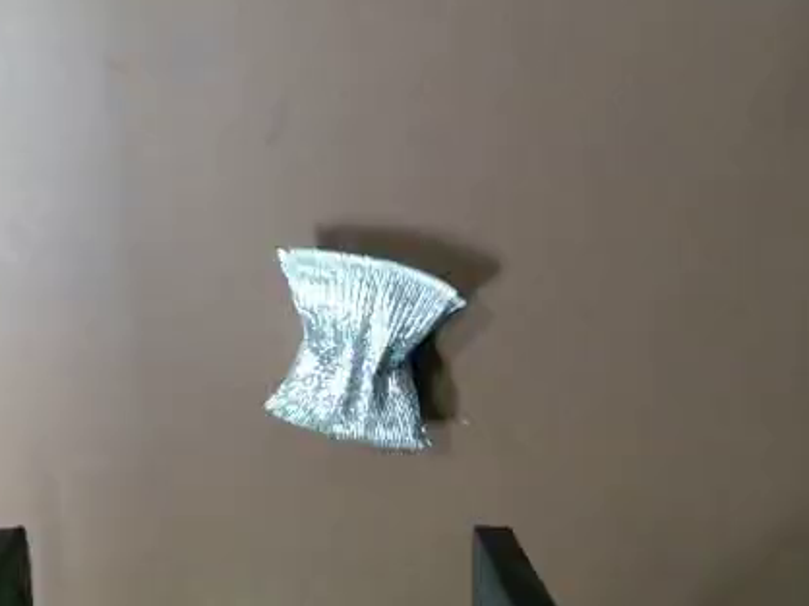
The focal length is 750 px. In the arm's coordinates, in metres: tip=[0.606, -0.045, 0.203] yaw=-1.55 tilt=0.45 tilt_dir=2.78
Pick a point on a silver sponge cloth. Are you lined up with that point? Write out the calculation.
Silver sponge cloth: at (359, 349)
Going straight down, the gripper lands at: (362, 166)
Offset right in the image ≈ 0.003 m
Offset up in the image ≈ -0.085 m
Image right, in the arm's axes = (cos(yaw), sin(yaw)) = (cos(-1.55), sin(-1.55)) = (0.021, -1.000)
Image up, in the arm's axes = (-sin(yaw), cos(yaw)) = (1.000, 0.021)
Move = offset right · image right + offset up · image up = 0.003 · (0.021, -1.000) + (-0.085) · (1.000, 0.021) = (-0.085, -0.005) m
Goal = tip + move = (0.606, -0.045) + (-0.085, -0.005) = (0.521, -0.050) m
Distance to move = √((-0.085)² + (-0.005)²) = 0.085 m
Lined up (within 0.02 m)? 0.085 ≥ 0.02, so no
